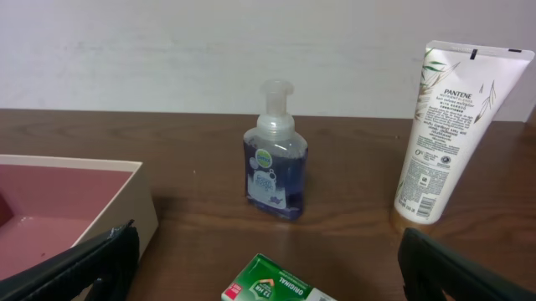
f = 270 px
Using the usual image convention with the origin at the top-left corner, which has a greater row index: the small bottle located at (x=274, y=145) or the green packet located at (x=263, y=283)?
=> The green packet.
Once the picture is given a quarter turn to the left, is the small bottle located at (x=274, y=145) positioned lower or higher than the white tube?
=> Lower.
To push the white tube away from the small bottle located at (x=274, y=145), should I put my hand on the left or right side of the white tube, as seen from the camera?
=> Left.
